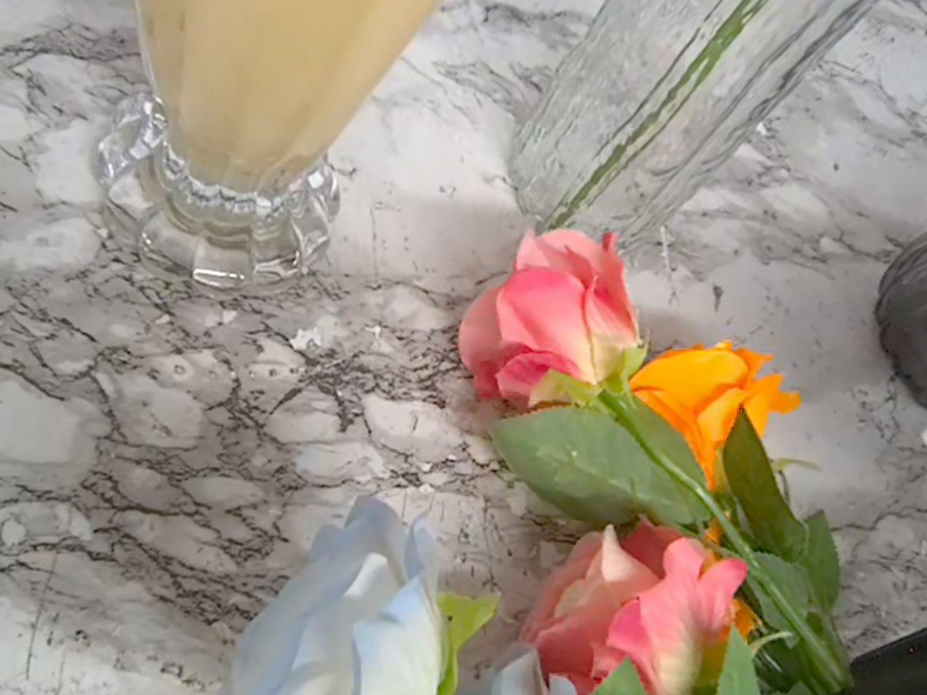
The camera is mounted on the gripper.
viewer distance to the pale blue-white rose located at (342, 655): 21.3 cm
required jaw opening for the pink rose located at (545, 333): 6.6 cm
